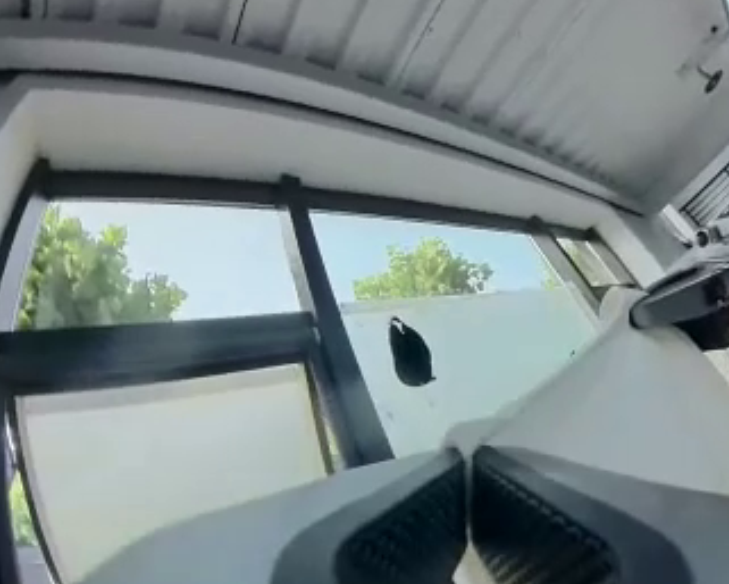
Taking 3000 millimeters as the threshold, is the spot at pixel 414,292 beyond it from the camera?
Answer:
nope
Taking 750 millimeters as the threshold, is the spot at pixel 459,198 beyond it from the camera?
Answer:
yep
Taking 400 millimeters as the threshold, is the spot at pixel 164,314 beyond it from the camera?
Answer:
yep
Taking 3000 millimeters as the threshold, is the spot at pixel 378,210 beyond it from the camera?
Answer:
nope
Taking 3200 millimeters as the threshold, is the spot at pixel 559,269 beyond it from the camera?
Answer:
nope
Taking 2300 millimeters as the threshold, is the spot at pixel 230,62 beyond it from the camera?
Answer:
nope
